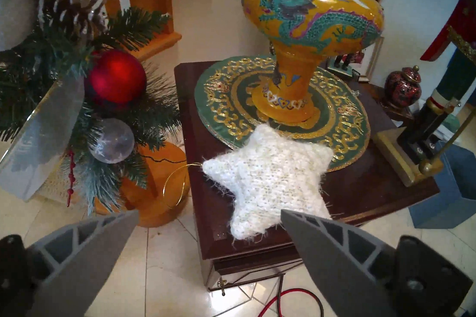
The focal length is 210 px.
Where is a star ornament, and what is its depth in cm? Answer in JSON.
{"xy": [274, 174], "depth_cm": 17.0}
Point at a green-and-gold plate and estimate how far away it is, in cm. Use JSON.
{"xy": [228, 112], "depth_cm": 27.8}
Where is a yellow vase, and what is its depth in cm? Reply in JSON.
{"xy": [310, 6], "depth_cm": 14.7}
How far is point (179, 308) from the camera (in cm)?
69.1
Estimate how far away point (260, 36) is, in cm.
99.1
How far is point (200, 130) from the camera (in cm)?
26.2
